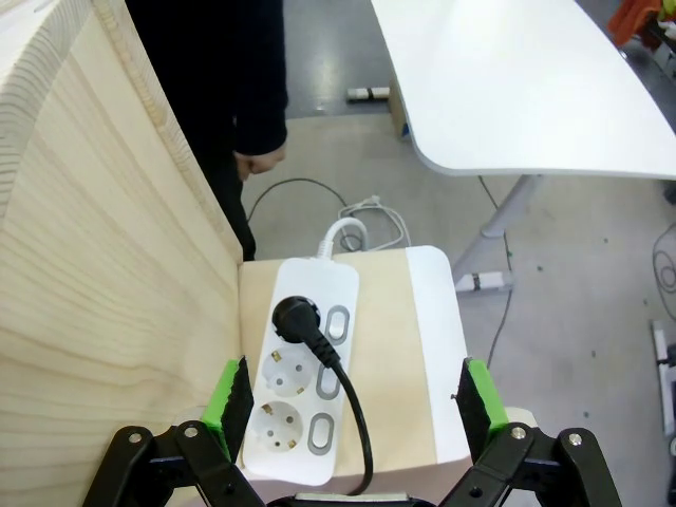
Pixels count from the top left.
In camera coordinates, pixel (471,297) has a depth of 131.5 cm.
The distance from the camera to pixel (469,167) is 47.0 cm.
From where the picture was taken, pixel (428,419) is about 29.7 cm away.
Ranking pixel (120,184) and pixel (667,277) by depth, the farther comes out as pixel (667,277).
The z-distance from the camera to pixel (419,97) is 51.7 cm.
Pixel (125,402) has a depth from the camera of 14.9 cm.
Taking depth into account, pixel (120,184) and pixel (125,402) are 10.3 cm apart.
